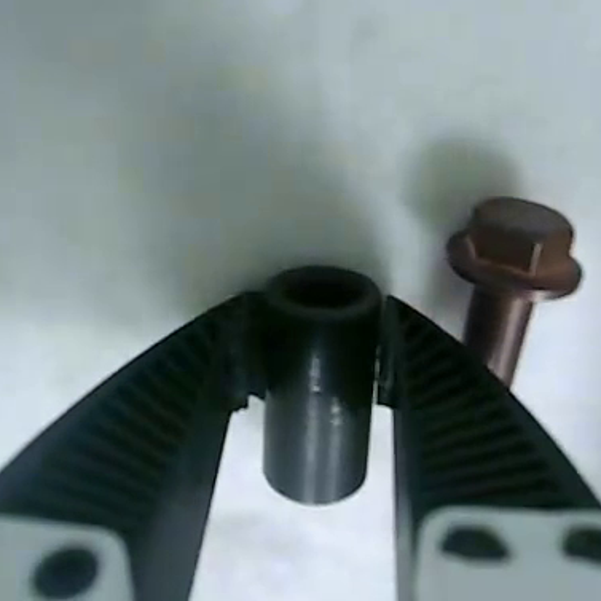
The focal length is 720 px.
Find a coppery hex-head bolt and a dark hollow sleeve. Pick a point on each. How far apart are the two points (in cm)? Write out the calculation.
Coppery hex-head bolt: at (515, 274), depth ≈ 12.0 cm
Dark hollow sleeve: at (321, 412), depth ≈ 12.8 cm
Offset in the image plane ≈ 4.1 cm
Depth offset = 12.8 - 12.0 = 0.8 cm
Distance = sqrt(offset in the image plane^2 + depth offset^2) = sqrt(4.1^2 + 0.8^2) = 4.2 cm
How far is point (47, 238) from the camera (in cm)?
13.3
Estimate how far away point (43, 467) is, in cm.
9.1
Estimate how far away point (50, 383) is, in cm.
14.4
